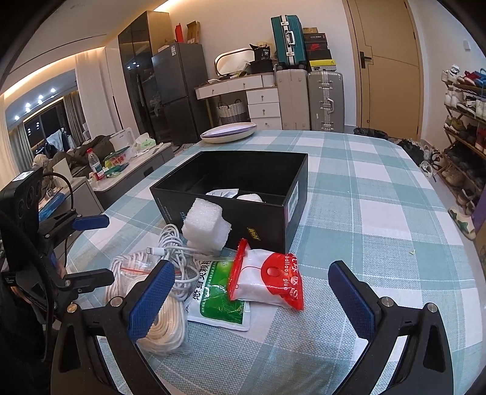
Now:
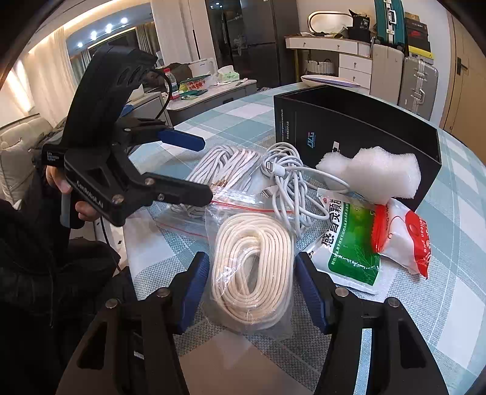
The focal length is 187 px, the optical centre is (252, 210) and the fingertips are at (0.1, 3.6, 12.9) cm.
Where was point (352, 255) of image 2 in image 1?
[218, 303]
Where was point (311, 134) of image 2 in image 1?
[182, 213]
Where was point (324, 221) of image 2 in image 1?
[197, 280]
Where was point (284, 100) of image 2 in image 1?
[155, 192]
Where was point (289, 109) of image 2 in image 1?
[162, 196]
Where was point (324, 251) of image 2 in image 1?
[195, 303]
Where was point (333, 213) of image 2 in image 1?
[200, 273]
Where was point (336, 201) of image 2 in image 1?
[206, 262]
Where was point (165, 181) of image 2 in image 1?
[78, 277]
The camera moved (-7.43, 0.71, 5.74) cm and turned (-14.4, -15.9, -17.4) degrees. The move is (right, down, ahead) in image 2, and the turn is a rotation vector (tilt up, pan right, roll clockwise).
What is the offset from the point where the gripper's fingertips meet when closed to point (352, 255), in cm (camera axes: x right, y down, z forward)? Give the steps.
Match in image 1: (218, 303)
Lens distortion: too large to triangulate
Depth: about 11.4 cm
Right of the camera: about 7.0 cm
Down from the camera: about 3.1 cm
From the fingertips = (right, down, depth) - fingertips = (7.0, 3.1, 11.4) - (0.1, 3.6, 12.9) = (6.9, -0.5, -1.5) cm
Is that point where the fingertips would close? no
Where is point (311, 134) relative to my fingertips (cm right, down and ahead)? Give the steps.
Match in image 1: (182, 213)
Lens distortion: too large to triangulate
Depth: about 17.0 cm
Right of the camera: about 5.9 cm
Down from the camera: about -7.6 cm
From the fingertips = (right, down, depth) - fingertips = (5.9, -7.6, 17.0) - (0.1, 3.6, 12.9) = (5.8, -11.2, 4.1) cm
Is that point where the fingertips would close? no
